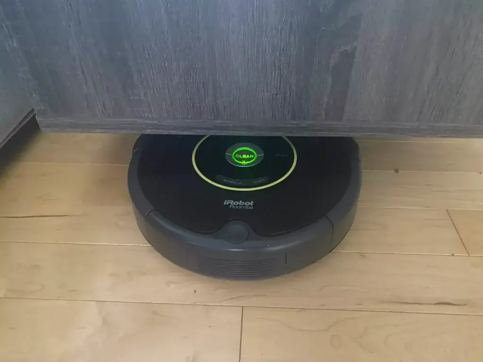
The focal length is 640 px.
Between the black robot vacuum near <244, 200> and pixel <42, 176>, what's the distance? 39.1 centimetres
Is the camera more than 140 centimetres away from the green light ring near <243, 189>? no
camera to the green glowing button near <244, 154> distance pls 99.0 centimetres
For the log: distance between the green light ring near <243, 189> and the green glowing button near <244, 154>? 6.8 centimetres
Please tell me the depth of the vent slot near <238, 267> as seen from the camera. 89.9 centimetres
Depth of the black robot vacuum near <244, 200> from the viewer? 93.2 centimetres
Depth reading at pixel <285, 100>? 79.2 centimetres
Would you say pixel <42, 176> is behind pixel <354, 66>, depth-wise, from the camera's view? yes
